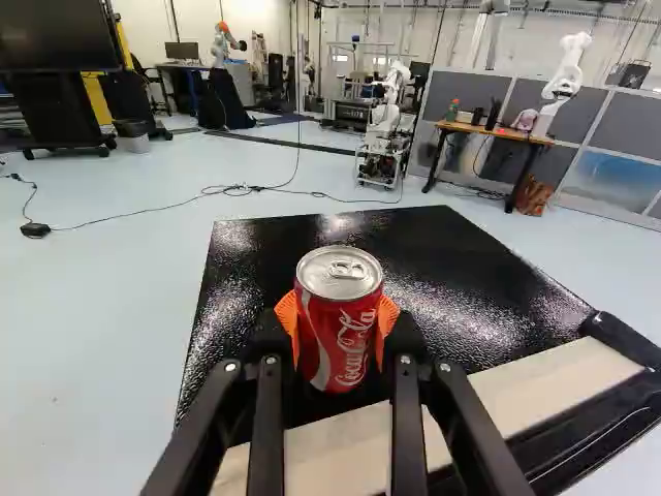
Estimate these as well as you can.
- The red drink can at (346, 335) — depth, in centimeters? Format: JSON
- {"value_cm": 16.4}
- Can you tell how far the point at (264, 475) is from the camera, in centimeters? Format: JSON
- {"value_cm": 7.9}
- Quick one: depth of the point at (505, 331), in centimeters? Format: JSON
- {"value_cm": 27.7}
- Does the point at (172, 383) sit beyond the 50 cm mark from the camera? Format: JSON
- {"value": true}
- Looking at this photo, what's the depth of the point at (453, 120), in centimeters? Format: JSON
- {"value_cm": 273.7}
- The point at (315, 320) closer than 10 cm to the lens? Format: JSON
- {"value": false}
